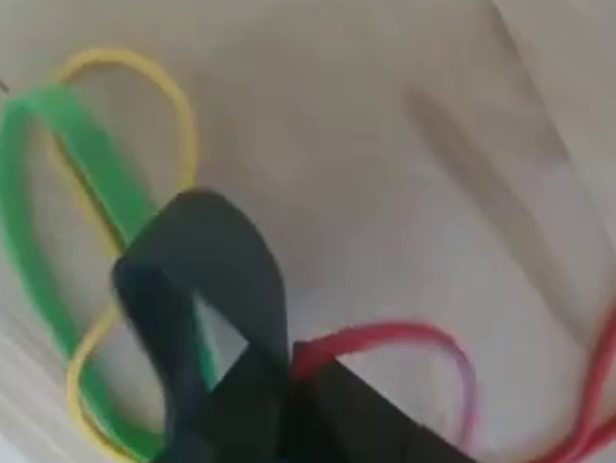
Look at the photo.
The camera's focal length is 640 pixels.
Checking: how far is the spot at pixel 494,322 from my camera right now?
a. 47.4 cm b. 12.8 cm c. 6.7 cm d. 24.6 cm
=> b
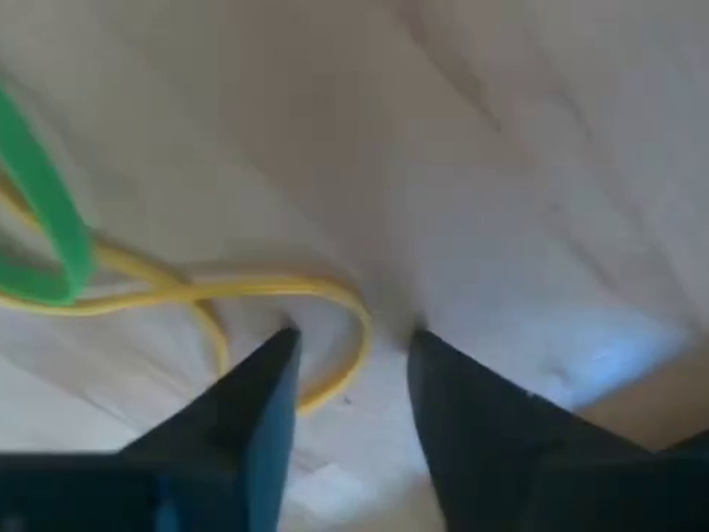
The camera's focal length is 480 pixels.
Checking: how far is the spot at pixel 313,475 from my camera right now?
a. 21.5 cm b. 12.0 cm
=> b
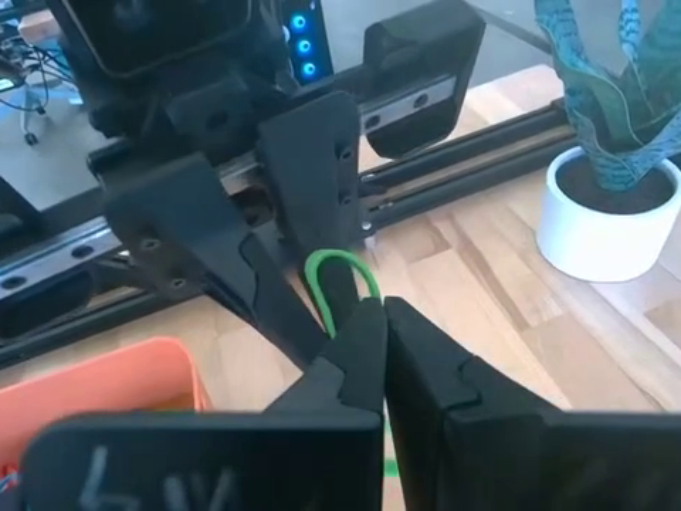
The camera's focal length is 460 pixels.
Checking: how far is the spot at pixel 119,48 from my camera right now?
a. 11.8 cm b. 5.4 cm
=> a
